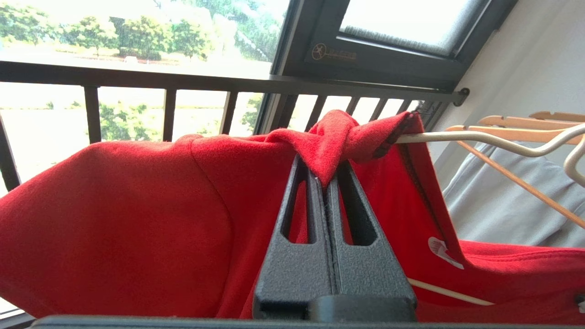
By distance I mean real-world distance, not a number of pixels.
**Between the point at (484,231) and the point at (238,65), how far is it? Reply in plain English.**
Straight-line distance, the point at (238,65) to the point at (484,231): 0.641 meters.

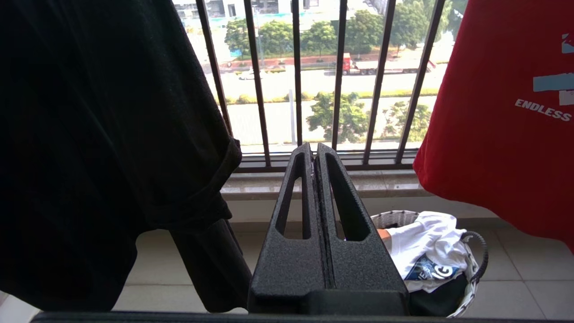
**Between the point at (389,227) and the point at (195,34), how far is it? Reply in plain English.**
Straight-line distance, the point at (195,34) to the point at (389,227): 1.082 meters.

